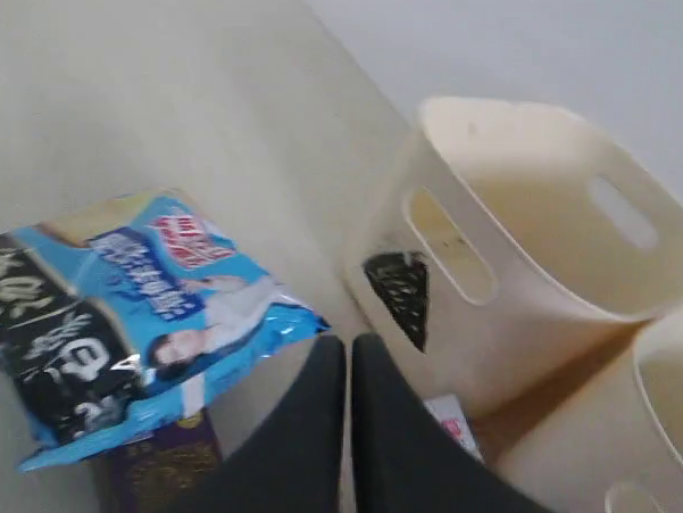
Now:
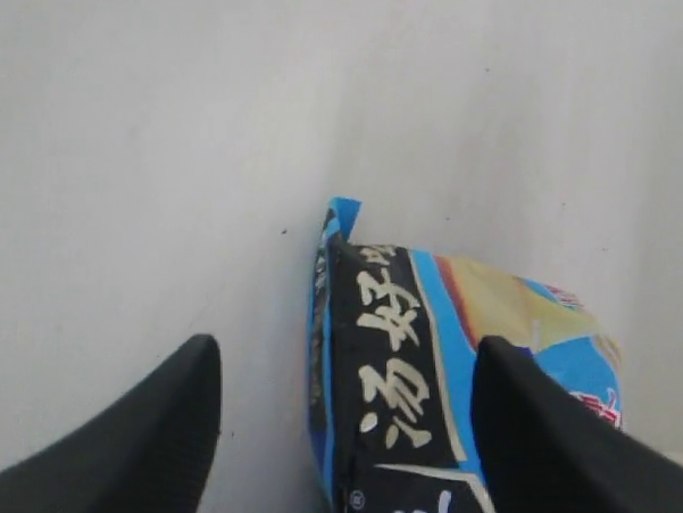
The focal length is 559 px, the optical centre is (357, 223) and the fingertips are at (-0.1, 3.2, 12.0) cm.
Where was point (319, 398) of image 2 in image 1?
out of view
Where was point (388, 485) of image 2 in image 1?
[24, 331]
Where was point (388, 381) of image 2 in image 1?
[1, 291]
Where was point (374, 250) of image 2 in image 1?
out of view
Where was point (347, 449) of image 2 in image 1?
out of view
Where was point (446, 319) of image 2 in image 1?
[45, 245]
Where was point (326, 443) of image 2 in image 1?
out of view
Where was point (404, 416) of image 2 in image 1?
[23, 300]
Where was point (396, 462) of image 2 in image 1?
[25, 320]
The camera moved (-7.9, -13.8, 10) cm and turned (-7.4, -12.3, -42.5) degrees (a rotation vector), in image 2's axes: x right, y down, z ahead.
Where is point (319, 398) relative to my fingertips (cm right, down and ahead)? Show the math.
Same point in image 1: out of view, so can't triangulate
Depth by eye ~ 16.4 cm
Right of the camera = (x - centre x) * depth / focal length = (319 - 357) * 16.4 / 559 = -1.1 cm
Down from the camera = (y - centre y) * depth / focal length = (398 - 223) * 16.4 / 559 = 5.1 cm
From the fingertips = (right, down, depth) - fingertips = (-1.1, 5.1, 16.4) - (-0.1, 3.2, 12.0) = (-1.0, 1.9, 4.4) cm
Between the fingers? no
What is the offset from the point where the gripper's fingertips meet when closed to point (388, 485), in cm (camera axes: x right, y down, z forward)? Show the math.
Same point in image 1: (24, 331)
Lens distortion: small
Corrected for the turn = (24, 331) rotated by (7.4, 12.3, 42.5) degrees = (196, 67)
Shift in y = 67 - 485 = -418 px
Pixels from centre = 67 - 223 = -156 px
Depth = (focal length * move down - pixels from centre * move ahead) / shift = (559 * (-13.8) - (-156) * 10) / (-418) = (-7714.2 - (-1560)) / (-418) = -6154.2 / (-418) = 14.7 cm
Right of the camera = (x - centre x) * depth / focal length = (388 - 357) * 14.7 / 559 = 0.8 cm
Down from the camera = (y - centre y) * depth / focal length = (485 - 223) * 14.7 / 559 = 6.9 cm
From the fingertips = (right, down, depth) - fingertips = (0.8, 6.9, 14.7) - (-0.1, 3.2, 12.0) = (0.9, 3.7, 2.7) cm
Between the fingers? no
